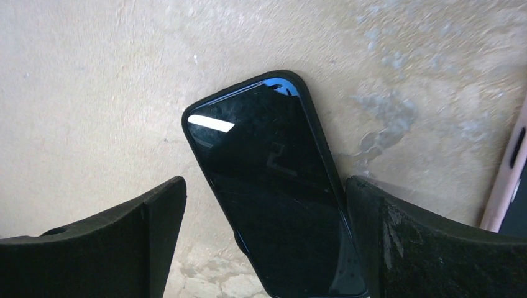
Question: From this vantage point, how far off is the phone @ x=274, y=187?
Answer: 152 millimetres

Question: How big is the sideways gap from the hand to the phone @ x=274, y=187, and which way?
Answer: Right: 5 millimetres

